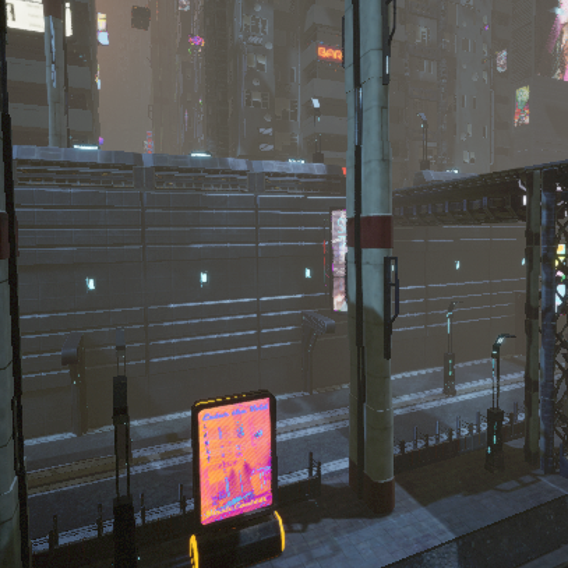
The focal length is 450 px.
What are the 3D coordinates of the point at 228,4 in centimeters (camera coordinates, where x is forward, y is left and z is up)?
(3676, 457, 2347)

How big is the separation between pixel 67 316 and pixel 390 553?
18022 mm

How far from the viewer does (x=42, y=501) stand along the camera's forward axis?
59.5 ft

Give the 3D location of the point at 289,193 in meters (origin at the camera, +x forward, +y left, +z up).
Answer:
(27.72, -0.45, 5.74)

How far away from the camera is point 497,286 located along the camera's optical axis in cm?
3243

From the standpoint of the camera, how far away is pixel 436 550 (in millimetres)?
13839

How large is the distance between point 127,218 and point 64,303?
509cm

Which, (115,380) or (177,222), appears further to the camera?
(177,222)

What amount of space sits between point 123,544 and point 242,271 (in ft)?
50.4

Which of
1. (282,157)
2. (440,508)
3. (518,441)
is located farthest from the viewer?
(282,157)

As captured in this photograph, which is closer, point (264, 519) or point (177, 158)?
point (264, 519)

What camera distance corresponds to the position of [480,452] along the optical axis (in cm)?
1910

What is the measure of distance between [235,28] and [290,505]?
35247 millimetres

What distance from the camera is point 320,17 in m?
35.8

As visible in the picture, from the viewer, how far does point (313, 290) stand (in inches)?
1094

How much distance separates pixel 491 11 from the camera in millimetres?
47060

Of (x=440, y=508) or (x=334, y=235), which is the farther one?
(x=334, y=235)

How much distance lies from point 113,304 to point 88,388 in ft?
14.2

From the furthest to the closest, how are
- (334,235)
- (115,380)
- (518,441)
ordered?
1. (334,235)
2. (518,441)
3. (115,380)

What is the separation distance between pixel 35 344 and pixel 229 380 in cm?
970

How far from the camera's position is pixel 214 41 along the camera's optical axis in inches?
1440

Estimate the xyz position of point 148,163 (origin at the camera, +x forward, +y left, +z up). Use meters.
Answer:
(24.56, 7.08, 6.50)

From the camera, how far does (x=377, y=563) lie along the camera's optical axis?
1340 centimetres
